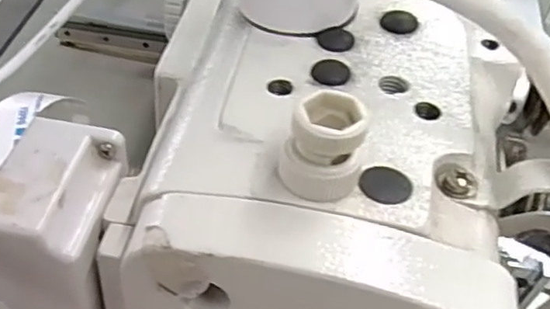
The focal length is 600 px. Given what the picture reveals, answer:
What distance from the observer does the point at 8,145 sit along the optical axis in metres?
0.172

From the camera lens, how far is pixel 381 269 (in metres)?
0.143

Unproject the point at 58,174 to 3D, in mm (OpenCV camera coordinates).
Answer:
(-63, 6, 166)

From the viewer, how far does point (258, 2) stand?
0.659ft

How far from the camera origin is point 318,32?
20.3 centimetres

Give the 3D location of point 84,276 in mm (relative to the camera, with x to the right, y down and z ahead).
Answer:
(-56, 36, 168)

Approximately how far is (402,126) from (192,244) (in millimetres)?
69

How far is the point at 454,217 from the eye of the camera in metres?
0.162

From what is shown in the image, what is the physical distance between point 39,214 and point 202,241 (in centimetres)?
4.8

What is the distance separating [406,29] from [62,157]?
0.383 ft

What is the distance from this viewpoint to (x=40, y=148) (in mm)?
172

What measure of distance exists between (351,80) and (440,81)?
2.5 centimetres

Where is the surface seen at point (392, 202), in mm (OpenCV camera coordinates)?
(27, 12, 156)

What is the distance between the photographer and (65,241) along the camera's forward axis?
0.510ft

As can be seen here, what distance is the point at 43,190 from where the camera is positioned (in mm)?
160

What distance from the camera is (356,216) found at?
151 millimetres
